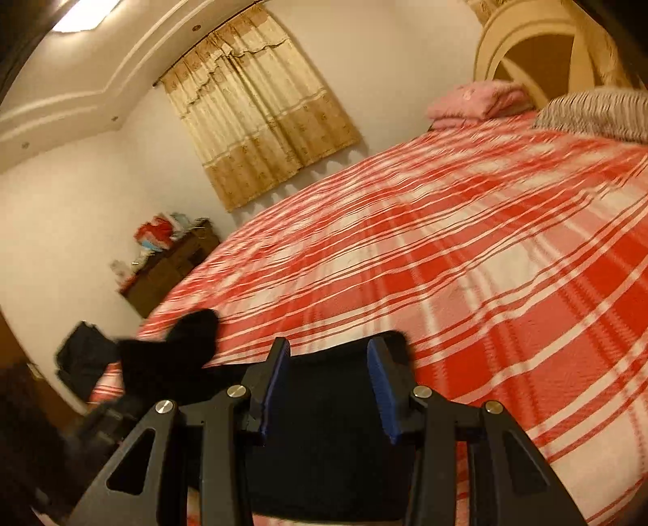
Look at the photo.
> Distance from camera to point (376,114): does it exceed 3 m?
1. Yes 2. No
2. No
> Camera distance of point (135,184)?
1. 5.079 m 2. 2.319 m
2. 2.319 m
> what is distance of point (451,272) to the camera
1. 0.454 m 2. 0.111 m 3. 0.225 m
3. 0.225 m
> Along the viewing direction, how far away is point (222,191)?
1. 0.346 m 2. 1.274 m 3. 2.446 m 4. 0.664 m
3. 2.446 m
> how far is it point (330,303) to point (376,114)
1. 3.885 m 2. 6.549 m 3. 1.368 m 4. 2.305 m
4. 2.305 m
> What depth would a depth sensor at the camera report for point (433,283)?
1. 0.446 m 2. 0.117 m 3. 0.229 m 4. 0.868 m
3. 0.229 m
